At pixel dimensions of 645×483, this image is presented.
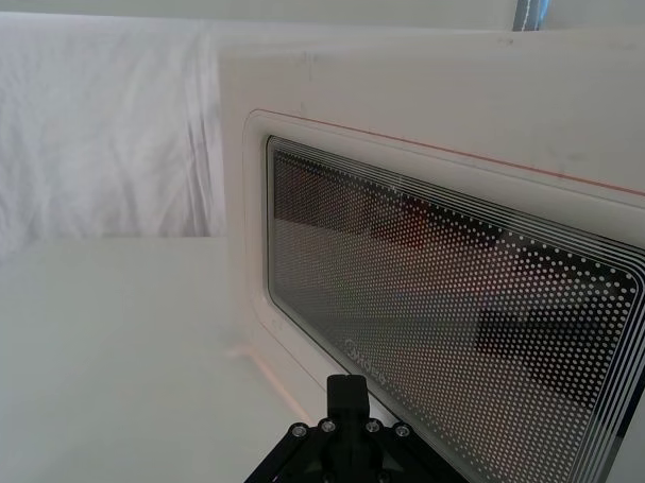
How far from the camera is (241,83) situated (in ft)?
0.942

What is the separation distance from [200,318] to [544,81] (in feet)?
1.302

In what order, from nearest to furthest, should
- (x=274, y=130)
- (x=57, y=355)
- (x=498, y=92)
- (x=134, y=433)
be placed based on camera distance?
(x=498, y=92) → (x=274, y=130) → (x=134, y=433) → (x=57, y=355)

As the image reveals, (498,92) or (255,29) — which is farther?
(255,29)

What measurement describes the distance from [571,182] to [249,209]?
0.729 feet

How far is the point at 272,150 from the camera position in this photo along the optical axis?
0.899ft

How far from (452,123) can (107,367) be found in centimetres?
36.6

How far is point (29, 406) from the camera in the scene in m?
0.339

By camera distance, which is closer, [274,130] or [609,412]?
[609,412]

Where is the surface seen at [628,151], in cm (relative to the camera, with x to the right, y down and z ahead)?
(9.3, -2.7, 12.6)

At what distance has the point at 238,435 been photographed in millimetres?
319

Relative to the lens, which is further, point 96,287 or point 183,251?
point 183,251

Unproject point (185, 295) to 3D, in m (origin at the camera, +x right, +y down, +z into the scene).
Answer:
(-0.161, 0.064, 0.494)

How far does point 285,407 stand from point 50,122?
0.572 meters

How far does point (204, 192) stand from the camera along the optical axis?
2.228 ft

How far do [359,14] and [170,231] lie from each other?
0.567 meters

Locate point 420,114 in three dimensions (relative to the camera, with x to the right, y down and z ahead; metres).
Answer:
(0.041, -0.053, 0.175)

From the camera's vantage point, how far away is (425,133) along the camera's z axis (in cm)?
17.5

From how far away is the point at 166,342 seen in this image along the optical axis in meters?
0.416

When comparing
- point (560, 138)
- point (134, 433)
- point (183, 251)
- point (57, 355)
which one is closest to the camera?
point (560, 138)

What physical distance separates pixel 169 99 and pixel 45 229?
0.303 meters

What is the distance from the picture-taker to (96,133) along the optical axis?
25.11 inches

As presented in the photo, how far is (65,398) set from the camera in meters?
0.348
